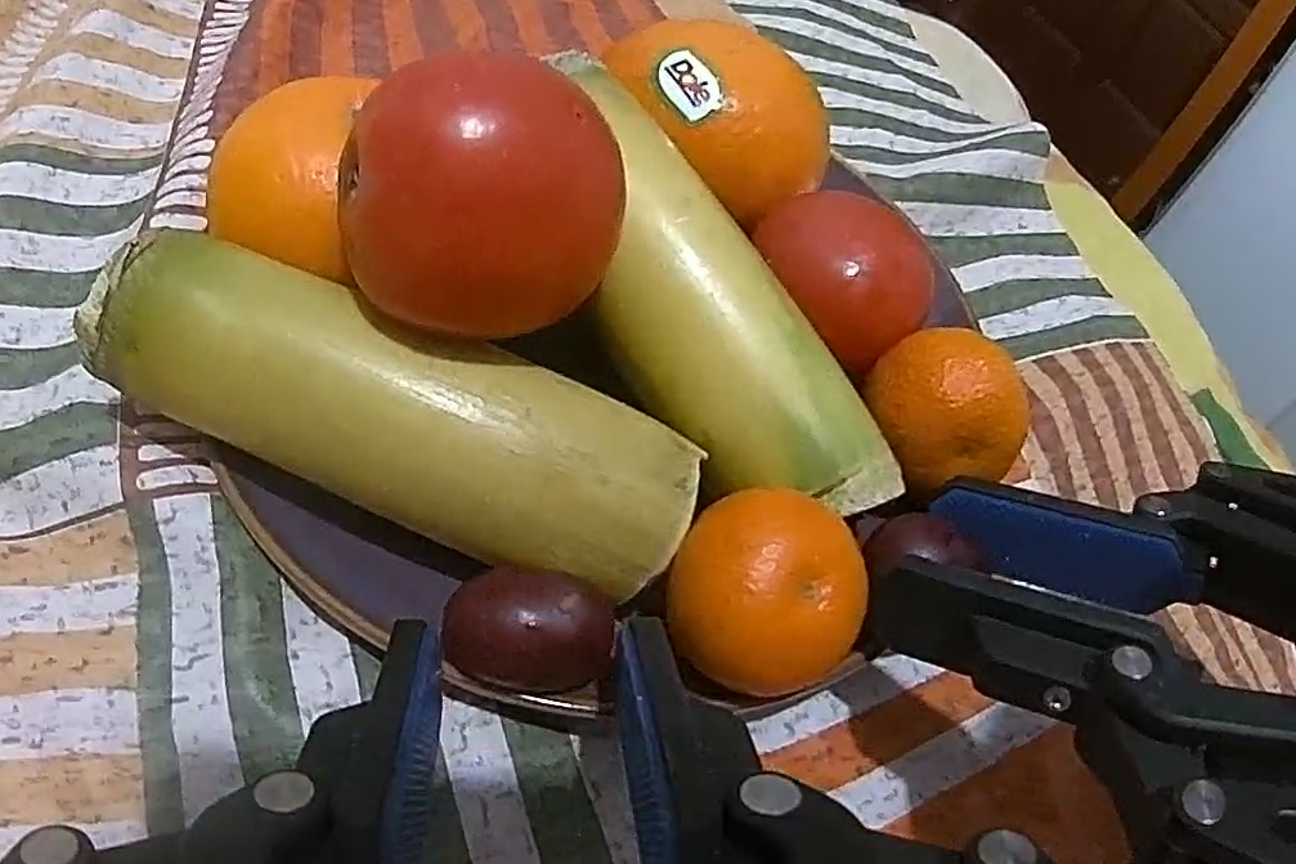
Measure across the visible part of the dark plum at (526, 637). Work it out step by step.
Physical size ≈ 1.9 cm
Edges: (519, 692), (535, 572)
Size in pixels = √((535 − 519)² + (692 − 572)²) = 121 px
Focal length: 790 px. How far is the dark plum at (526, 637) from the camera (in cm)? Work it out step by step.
Depth = focal length × physical size / size in pixels = 790 × 1.9 / 121 = 12.4 cm
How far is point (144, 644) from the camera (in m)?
0.130
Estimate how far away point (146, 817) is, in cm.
11.4
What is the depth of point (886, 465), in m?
0.140
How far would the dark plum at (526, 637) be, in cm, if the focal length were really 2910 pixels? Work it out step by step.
Depth = focal length × physical size / size in pixels = 2910 × 1.9 / 121 = 45.7 cm
